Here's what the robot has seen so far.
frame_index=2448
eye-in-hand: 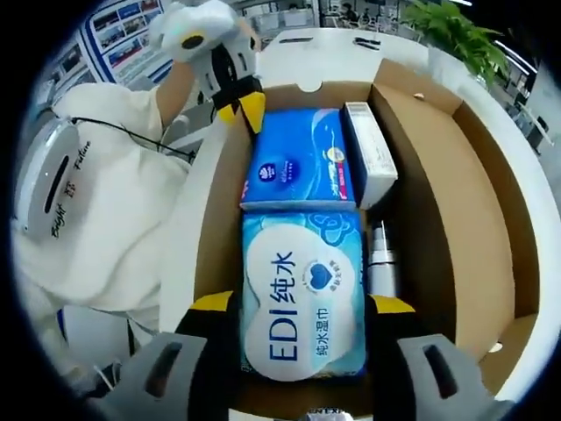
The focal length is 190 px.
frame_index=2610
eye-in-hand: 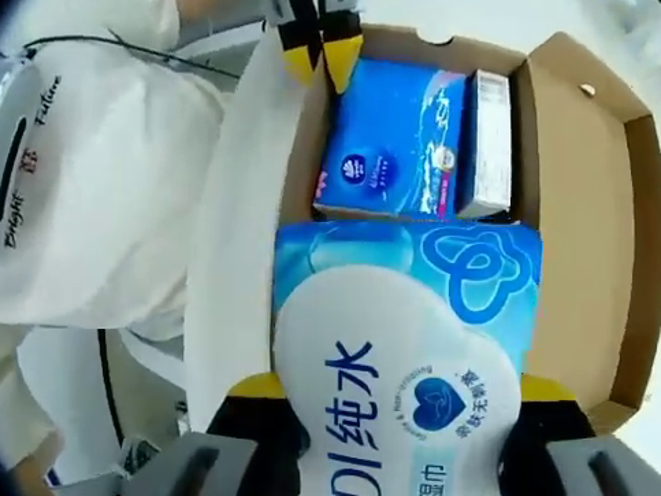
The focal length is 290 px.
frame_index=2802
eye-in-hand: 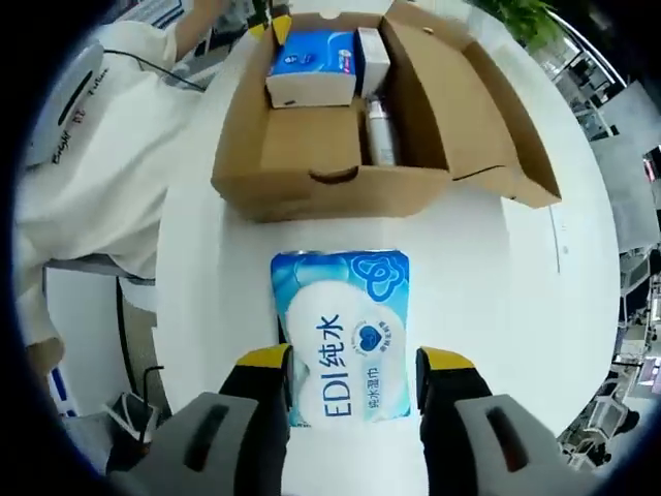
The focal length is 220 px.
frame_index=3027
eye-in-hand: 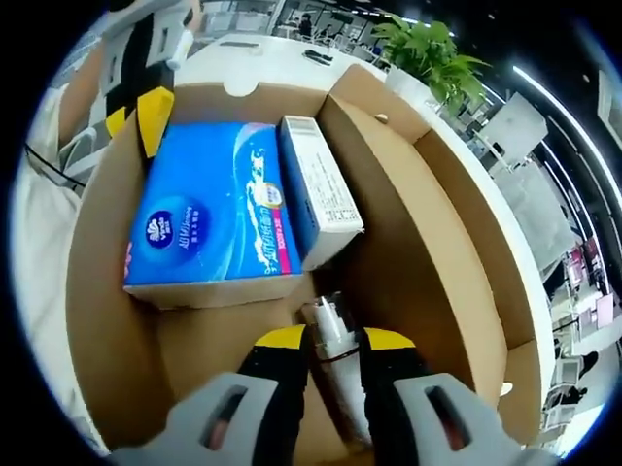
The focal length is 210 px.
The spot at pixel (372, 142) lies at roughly 127 millimeters from the camera.
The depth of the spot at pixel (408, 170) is 148 millimeters.
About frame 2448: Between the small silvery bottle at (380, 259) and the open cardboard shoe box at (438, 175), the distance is 84 millimeters.
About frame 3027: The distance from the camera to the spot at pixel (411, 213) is 98 millimeters.
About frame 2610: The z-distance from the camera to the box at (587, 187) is 147 millimeters.
